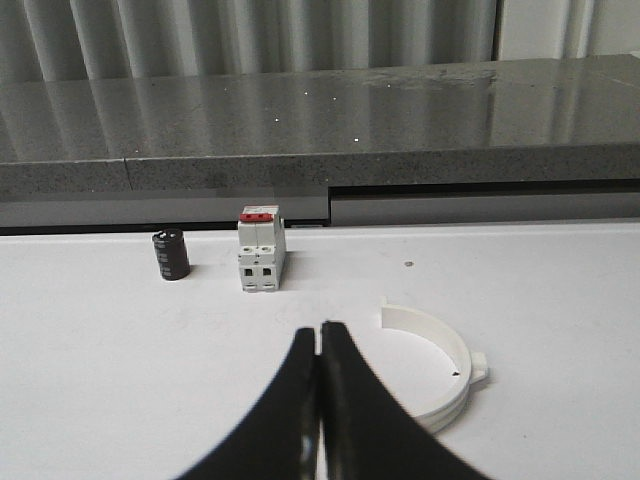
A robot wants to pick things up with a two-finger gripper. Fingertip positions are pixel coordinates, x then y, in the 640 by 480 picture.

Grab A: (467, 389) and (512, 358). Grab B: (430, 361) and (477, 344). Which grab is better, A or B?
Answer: B

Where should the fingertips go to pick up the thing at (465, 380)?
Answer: [[438, 359], [490, 354]]

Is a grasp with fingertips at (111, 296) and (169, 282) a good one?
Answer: No

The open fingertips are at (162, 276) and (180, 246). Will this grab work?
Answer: Yes

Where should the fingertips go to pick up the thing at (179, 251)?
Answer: [[146, 266], [197, 255]]

